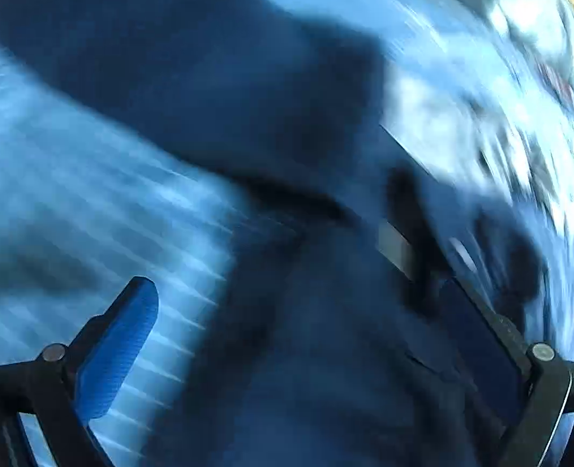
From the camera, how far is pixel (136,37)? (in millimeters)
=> 193
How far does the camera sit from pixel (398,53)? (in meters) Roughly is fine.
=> 0.33
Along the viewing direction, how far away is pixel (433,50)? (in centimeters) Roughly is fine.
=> 39
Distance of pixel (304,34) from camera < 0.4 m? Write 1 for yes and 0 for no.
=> 1
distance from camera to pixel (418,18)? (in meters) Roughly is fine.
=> 0.44
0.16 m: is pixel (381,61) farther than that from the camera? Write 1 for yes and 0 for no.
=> 1
